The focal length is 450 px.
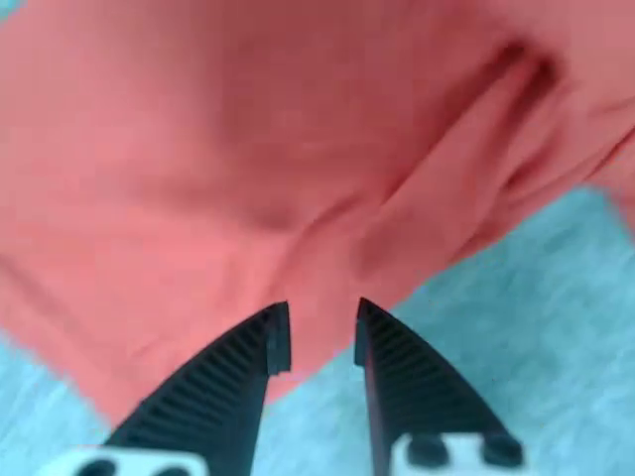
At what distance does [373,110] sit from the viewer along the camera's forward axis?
0.14m

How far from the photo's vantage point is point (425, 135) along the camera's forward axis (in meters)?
0.15

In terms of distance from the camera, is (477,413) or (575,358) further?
(575,358)

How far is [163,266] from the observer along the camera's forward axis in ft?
0.54

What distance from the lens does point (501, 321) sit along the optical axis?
17.3cm

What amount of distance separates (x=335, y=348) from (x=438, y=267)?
0.05m

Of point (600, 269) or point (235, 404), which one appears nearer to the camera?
point (235, 404)

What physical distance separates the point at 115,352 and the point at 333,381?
8.7cm

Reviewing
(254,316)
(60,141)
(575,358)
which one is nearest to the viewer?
(254,316)

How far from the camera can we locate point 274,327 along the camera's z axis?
0.387 feet

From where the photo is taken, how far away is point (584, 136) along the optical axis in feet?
0.48

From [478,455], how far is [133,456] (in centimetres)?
5.6

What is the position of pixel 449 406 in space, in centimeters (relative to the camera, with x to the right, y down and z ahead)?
(2.6, 3.2, 8.7)

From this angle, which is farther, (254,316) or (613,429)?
(613,429)

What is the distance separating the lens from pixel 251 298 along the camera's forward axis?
16.9 centimetres

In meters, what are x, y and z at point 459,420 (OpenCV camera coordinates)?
(0.026, 0.034, 0.083)

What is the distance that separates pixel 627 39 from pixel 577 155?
0.04 metres

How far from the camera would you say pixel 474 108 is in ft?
0.47

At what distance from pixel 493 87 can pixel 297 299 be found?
0.324 feet

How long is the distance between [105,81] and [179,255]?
0.06 meters

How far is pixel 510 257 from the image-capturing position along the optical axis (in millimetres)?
163

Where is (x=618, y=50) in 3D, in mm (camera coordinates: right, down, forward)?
(93, -58, 136)

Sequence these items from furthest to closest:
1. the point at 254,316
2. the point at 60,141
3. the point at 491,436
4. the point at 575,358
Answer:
1. the point at 575,358
2. the point at 60,141
3. the point at 254,316
4. the point at 491,436
